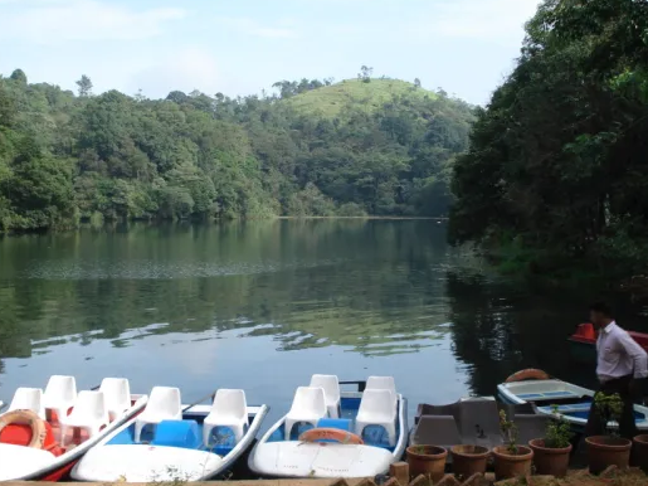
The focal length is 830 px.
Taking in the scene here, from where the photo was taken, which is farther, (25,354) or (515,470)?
(25,354)

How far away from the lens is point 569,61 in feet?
93.0

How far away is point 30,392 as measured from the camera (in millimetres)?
11919

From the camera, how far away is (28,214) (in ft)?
236

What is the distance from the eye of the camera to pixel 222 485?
7.89 meters

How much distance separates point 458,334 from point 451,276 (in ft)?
56.3

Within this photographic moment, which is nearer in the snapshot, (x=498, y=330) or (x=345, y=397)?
(x=345, y=397)

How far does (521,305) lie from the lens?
2868 centimetres

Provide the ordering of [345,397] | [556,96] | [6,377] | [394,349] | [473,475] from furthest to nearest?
1. [556,96]
2. [394,349]
3. [6,377]
4. [345,397]
5. [473,475]

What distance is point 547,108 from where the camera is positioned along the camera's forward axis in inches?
1141

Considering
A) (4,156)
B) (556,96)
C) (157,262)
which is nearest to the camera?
(556,96)

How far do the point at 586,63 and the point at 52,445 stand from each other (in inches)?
467

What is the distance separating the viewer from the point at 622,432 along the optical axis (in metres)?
8.78

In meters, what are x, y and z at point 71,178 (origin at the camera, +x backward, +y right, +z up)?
(-79.48, -24.08, 6.17)

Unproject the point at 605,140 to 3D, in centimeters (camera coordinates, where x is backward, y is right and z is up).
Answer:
(-2413, 815, 296)

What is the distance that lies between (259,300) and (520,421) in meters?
22.0

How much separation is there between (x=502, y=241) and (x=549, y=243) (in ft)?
49.9

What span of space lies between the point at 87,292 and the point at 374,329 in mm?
13693

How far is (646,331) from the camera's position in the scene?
22.2 metres

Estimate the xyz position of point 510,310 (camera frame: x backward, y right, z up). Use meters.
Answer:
(-27.74, 6.19, -2.24)

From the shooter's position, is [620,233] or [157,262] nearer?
[620,233]

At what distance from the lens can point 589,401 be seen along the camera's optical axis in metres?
13.2

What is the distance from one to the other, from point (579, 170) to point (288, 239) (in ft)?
162
